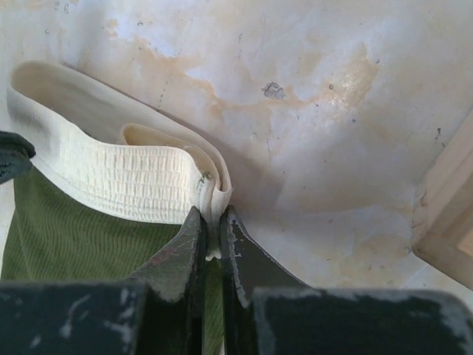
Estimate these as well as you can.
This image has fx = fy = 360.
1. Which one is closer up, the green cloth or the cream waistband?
the cream waistband
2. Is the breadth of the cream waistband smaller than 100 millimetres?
yes
